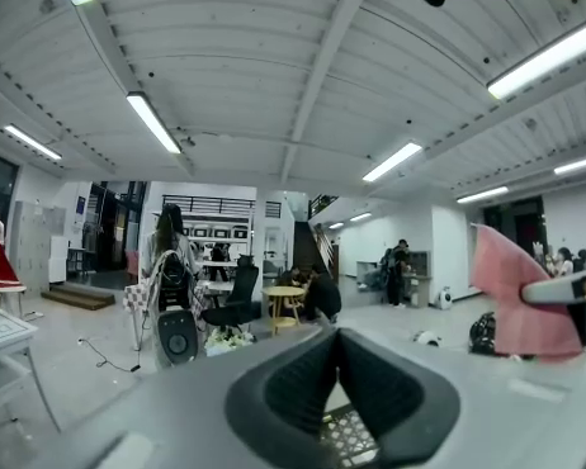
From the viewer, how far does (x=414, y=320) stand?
2823 mm

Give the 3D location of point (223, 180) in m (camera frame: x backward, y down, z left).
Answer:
(-3.857, -1.089, 1.433)

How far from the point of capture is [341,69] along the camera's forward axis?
1406 mm

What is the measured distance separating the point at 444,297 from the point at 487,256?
14.369 ft

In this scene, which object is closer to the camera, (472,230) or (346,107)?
(346,107)

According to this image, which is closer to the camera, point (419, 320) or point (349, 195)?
point (419, 320)

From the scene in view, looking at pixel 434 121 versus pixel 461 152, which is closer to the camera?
pixel 434 121

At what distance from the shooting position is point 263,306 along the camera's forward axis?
141.11 inches

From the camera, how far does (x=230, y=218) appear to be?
3.46m

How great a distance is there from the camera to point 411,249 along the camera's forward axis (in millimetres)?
4076

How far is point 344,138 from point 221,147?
1968 millimetres

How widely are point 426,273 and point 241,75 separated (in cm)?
474.7

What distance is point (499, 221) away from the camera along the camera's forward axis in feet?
11.56

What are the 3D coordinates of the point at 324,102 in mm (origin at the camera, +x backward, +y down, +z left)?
(-1878, -1494, -294)

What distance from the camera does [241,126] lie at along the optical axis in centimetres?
242.9

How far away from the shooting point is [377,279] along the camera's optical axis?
4468 millimetres

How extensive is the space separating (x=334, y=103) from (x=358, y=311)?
373.1 centimetres
